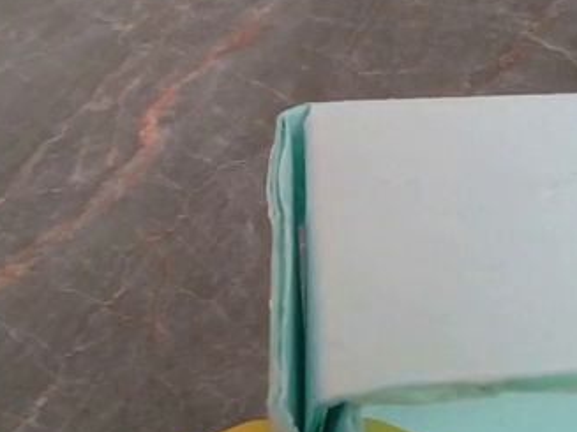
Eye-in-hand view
* **depth reading for the surface at column 74, row 14:** 31.8 cm
* **the surface at column 66, row 122 distance to camera:** 27.6 cm
* **the surface at column 558, row 348 camera range:** 6.1 cm
* **the surface at column 239, row 381 distance from viewpoint:** 20.5 cm
* **distance camera to the surface at column 461, row 32:** 28.2 cm
* **camera-to-surface at column 433, row 256 distance:** 6.5 cm
* **measured depth of the surface at column 560, row 376:** 6.0 cm
